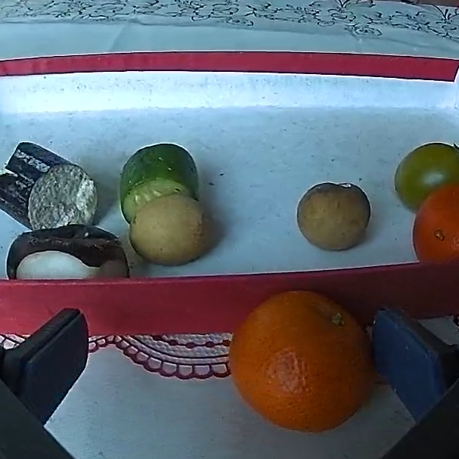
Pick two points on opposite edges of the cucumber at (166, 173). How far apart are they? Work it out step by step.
Actual span ≈ 3.4 cm
Edge pixels: (118, 191), (195, 164)
Span in pixels = √((195 - 118)² + (191 - 164)²) = 82 px
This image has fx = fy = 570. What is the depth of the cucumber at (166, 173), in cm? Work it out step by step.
Depth = focal length × actual span / span in pixels = 570 × 3.4 / 82 = 23.6 cm
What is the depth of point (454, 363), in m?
0.100
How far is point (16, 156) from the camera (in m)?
0.232
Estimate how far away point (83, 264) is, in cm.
17.6
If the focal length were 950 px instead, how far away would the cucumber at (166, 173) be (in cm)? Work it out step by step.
Depth = focal length × actual span / span in pixels = 950 × 3.4 / 82 = 39.4 cm
